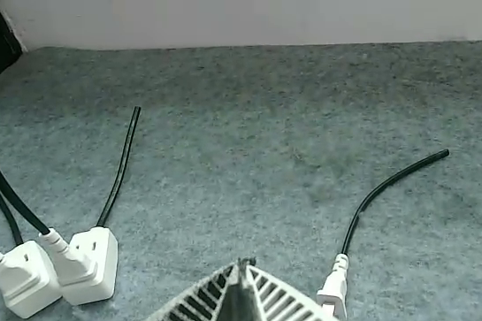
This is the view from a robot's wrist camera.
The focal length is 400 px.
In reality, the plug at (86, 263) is 1.6 inches wide.
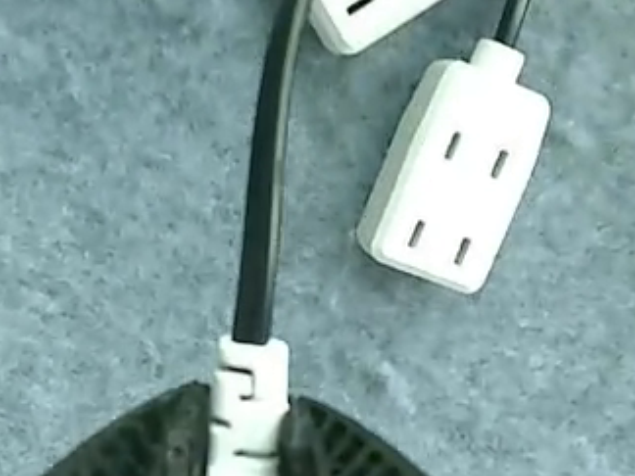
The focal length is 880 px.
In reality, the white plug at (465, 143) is 1.3 inches wide.
